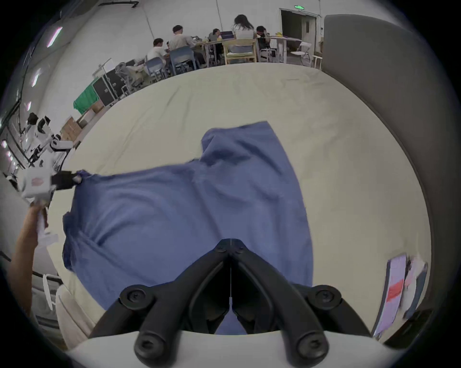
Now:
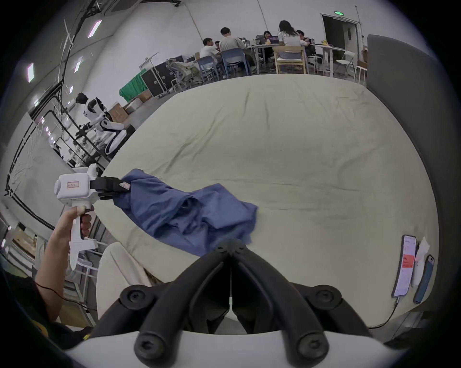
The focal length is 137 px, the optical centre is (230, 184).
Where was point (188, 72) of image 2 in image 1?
[137, 76]
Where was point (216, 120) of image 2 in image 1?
[133, 130]
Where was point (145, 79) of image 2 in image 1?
[96, 88]
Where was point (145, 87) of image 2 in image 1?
[97, 96]
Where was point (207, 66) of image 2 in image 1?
[155, 68]
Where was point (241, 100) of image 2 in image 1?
[166, 100]
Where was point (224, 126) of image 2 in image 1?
[136, 138]
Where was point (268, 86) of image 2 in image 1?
[201, 80]
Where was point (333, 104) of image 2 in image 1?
[278, 88]
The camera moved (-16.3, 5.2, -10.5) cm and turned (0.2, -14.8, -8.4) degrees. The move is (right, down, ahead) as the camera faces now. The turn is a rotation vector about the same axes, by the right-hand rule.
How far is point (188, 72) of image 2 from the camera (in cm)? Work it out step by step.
Match in image 1: (137, 76)
Lens distortion: too large to triangulate
Depth by eye ≈ 282.6 cm
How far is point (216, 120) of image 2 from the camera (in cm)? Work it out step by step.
Match in image 1: (133, 130)
Lens distortion: too large to triangulate
Depth by eye ≈ 60.6 cm
